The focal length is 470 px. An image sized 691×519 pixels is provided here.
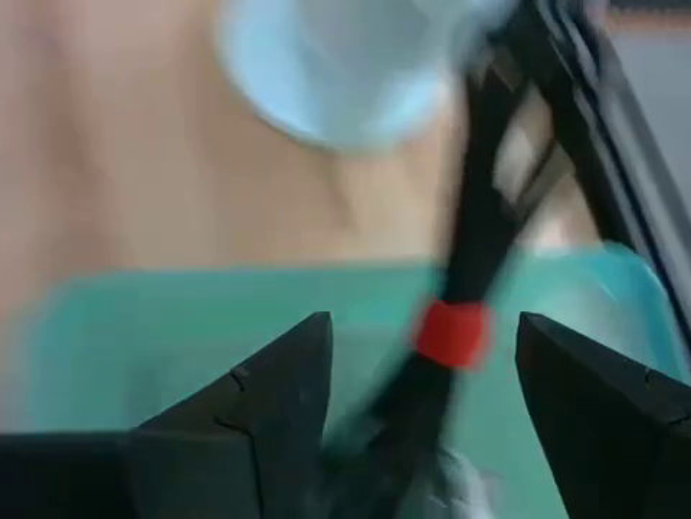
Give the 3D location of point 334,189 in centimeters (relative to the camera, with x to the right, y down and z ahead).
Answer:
(-0.4, -3.2, 21.4)

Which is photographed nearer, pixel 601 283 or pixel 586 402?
pixel 586 402

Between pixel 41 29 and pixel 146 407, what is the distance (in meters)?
0.17

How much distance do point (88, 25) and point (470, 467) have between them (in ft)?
0.82

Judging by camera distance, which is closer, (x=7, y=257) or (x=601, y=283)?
(x=601, y=283)

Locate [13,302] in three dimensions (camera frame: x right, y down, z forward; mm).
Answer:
(-118, 15, 177)

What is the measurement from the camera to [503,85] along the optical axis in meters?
0.13

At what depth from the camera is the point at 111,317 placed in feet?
0.59

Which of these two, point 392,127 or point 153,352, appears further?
point 392,127

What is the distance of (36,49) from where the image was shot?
209 millimetres

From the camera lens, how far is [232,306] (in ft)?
0.62

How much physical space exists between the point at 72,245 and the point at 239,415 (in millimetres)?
155

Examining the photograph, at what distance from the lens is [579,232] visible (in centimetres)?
23.1

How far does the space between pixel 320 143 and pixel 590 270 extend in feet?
0.41

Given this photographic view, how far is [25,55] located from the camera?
0.21m

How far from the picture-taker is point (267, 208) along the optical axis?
8.08 inches

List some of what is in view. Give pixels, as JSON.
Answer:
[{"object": "black cable coil", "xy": [471, 274]}]

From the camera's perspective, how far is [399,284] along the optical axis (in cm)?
20.5
